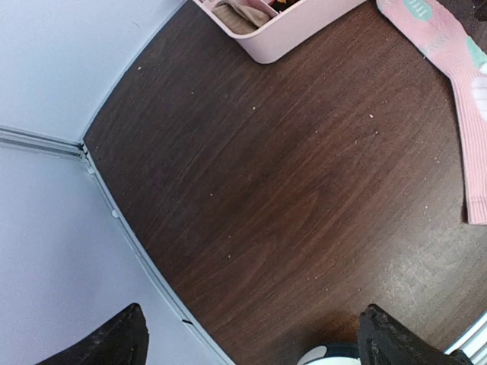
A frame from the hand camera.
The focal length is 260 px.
Suppose a toy car drives from the pink sock at (x=424, y=22) straight to the photo's right side. Does it have to cross the middle of the photo?

no

To line up the gripper with the pink sock at (x=424, y=22), which way, right or left, should the pink sock at (x=424, y=22) be moved in the camera's view?

left

